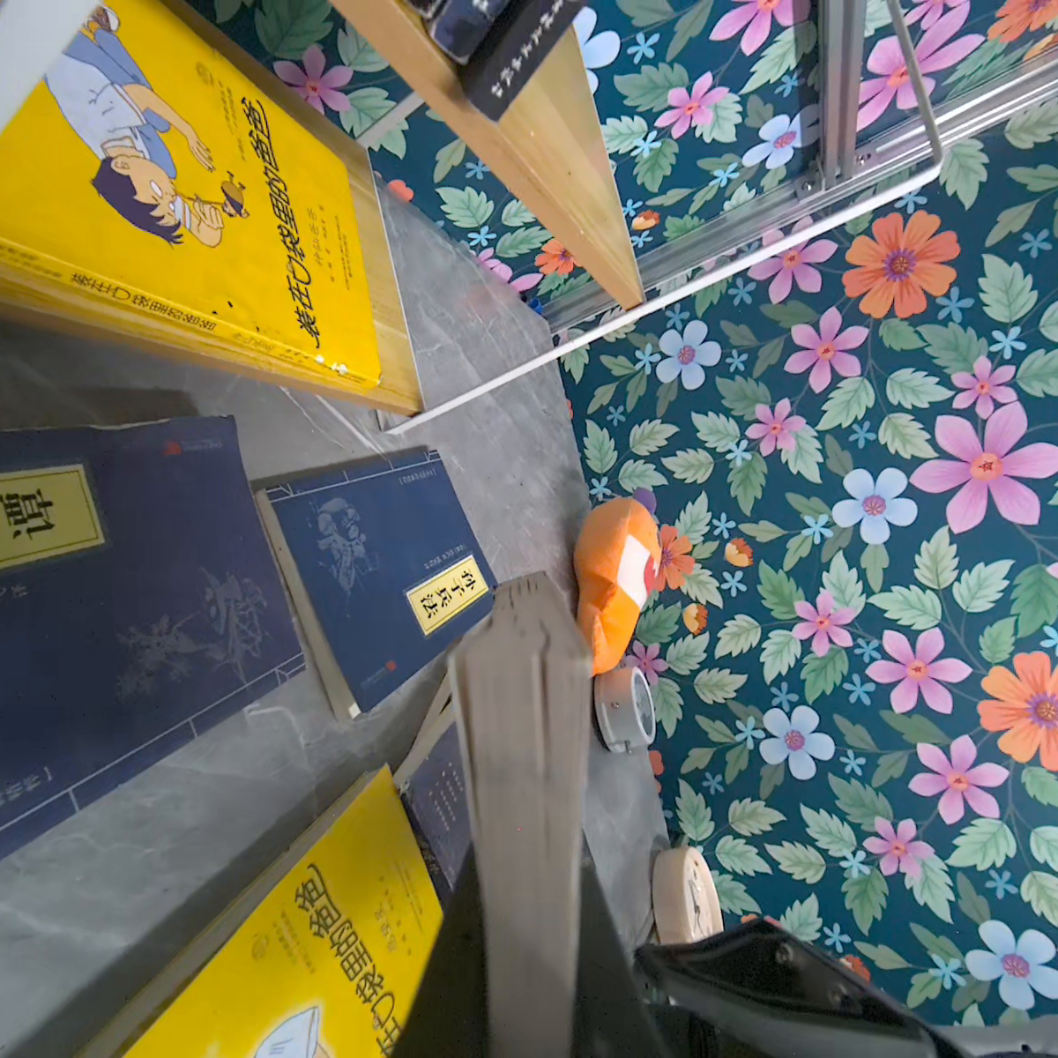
Looking at this photo, which side of the navy book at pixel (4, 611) holds the orange plush shark, right or left?
=> right
If the goal is to get the navy book nearer the photo's vertical midline, should I tap its left or right side?
=> left
